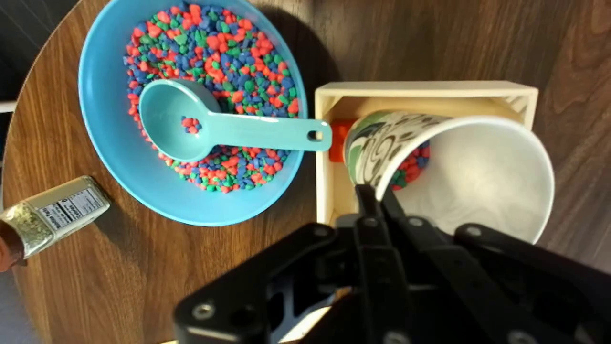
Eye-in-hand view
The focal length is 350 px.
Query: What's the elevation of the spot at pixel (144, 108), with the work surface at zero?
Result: Roughly 6cm
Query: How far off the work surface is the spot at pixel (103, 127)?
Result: Roughly 6cm
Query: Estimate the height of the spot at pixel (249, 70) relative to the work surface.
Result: Roughly 5cm
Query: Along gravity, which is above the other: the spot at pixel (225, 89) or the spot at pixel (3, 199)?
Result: The spot at pixel (225, 89)
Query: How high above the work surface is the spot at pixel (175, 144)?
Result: Roughly 6cm
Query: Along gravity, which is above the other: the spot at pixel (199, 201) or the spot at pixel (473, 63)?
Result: The spot at pixel (199, 201)
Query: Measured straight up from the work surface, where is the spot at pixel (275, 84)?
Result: Roughly 5cm
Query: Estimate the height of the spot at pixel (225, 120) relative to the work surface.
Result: Roughly 7cm
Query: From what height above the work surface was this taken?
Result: Roughly 29cm
